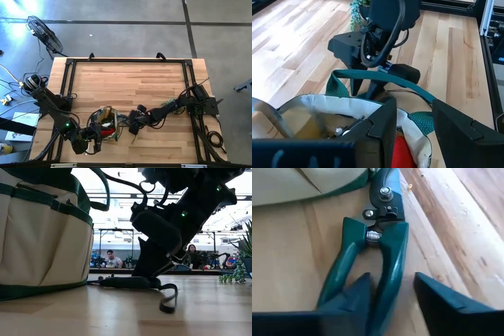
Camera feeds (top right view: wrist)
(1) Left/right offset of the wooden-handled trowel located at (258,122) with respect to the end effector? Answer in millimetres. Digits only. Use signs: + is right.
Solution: -128
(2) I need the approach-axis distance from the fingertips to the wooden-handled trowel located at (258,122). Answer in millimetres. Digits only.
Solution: 17
